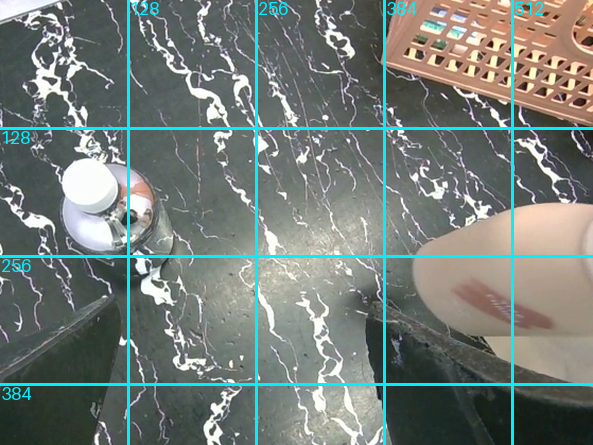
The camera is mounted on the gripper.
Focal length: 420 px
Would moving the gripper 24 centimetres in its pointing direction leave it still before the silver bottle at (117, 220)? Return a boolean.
False
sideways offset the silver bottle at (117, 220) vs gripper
9.0 centimetres to the left.
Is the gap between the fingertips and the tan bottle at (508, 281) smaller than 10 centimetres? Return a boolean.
False
